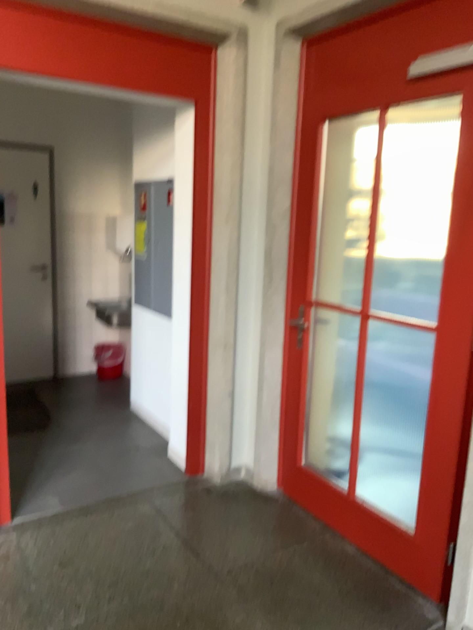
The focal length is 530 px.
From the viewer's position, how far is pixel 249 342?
3.03 m

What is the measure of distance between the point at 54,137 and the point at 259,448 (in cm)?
320

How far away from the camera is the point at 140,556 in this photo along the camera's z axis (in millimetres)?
2344

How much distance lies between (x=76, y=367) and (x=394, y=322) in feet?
11.5

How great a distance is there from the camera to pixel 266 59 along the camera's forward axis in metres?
2.77

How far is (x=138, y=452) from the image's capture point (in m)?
3.33

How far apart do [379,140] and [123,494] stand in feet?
7.12

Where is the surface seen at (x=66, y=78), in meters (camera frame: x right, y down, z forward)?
(-0.77, -1.06, 2.39)

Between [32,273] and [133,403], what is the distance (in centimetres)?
152

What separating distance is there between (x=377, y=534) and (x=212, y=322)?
1.33 meters

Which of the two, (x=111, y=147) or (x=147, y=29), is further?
(x=111, y=147)

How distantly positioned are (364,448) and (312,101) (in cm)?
168

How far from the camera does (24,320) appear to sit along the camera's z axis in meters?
4.62

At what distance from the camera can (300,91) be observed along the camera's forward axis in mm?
2639

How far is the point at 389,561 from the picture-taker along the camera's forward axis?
2.31m

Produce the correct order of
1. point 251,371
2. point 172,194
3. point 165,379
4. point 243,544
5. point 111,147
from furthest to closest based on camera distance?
1. point 111,147
2. point 165,379
3. point 172,194
4. point 251,371
5. point 243,544

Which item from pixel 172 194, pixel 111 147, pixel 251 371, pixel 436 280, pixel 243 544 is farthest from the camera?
pixel 111 147

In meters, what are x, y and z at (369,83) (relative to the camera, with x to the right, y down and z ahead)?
(0.57, -0.99, 2.28)

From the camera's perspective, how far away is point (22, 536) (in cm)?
246

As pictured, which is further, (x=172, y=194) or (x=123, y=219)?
(x=123, y=219)

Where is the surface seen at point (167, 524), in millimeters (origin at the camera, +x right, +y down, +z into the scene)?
(-342, 1033, 2594)

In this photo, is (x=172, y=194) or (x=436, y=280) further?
(x=172, y=194)

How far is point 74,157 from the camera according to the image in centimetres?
466
